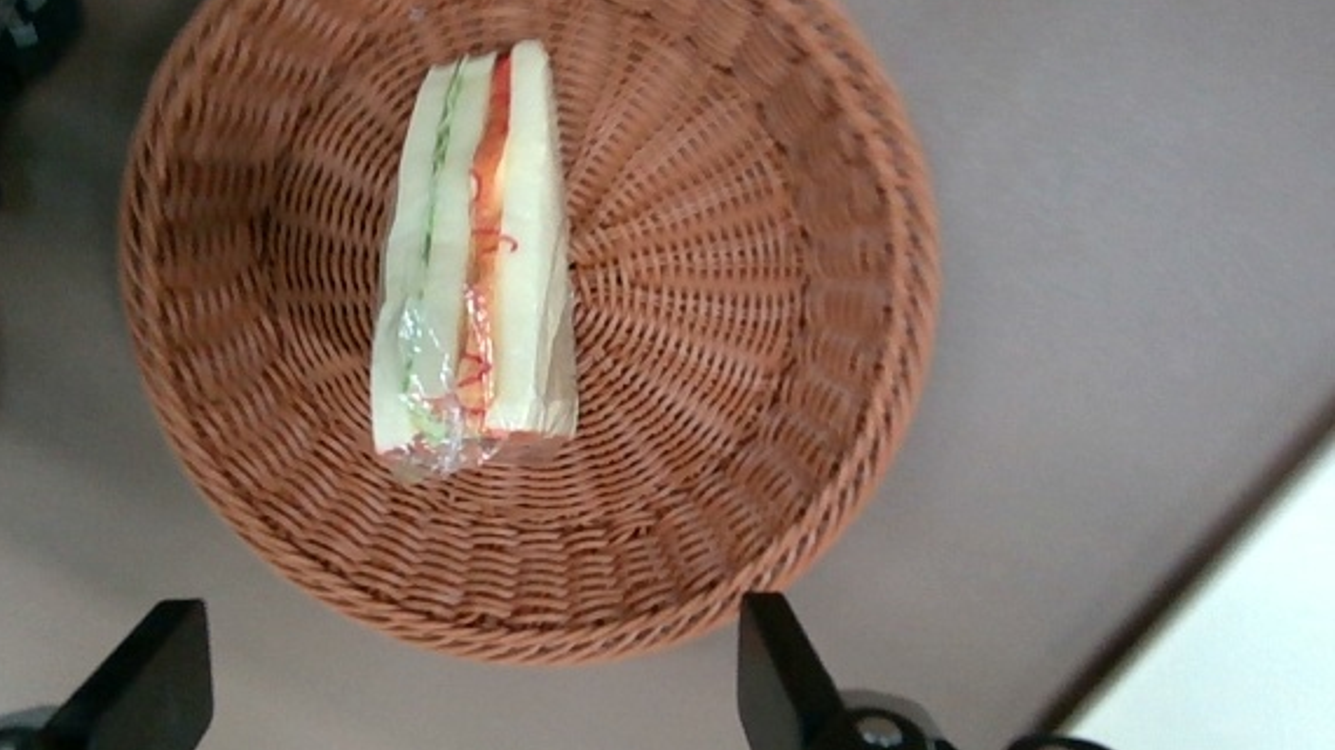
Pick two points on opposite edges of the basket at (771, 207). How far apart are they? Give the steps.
Physical size: about 29.0 cm
Opposite edges: (120, 260), (938, 260)
Apparent size = 938 - 120 = 818 px
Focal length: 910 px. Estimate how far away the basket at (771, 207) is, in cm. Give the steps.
Depth = focal length * physical size / apparent size = 910 * 29.0 / 818 = 32.3 cm
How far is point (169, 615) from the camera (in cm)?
13.6
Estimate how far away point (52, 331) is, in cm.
39.8
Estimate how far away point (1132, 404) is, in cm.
36.8
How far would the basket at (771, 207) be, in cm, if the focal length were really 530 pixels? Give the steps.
Depth = focal length * physical size / apparent size = 530 * 29.0 / 818 = 18.8 cm
